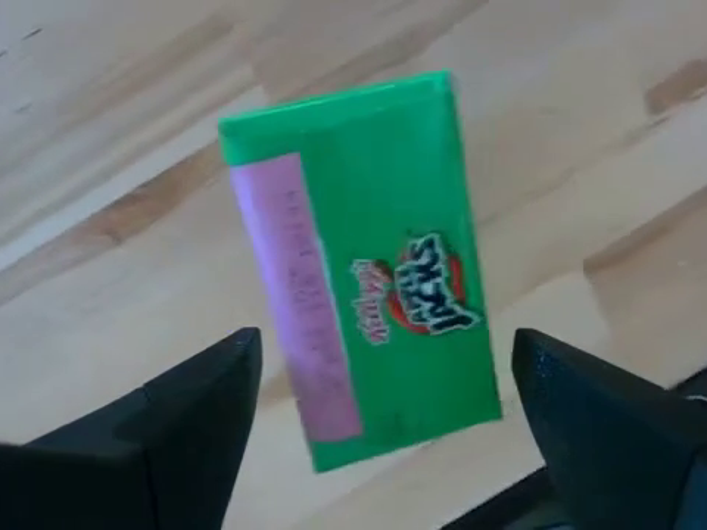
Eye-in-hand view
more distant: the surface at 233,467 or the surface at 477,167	The surface at 477,167.
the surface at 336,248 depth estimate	3 in.
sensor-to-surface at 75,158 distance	7 in.
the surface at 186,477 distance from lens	3 in.
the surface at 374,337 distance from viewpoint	3 in.
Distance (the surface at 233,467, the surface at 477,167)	7 in.
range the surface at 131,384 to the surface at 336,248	7 in.
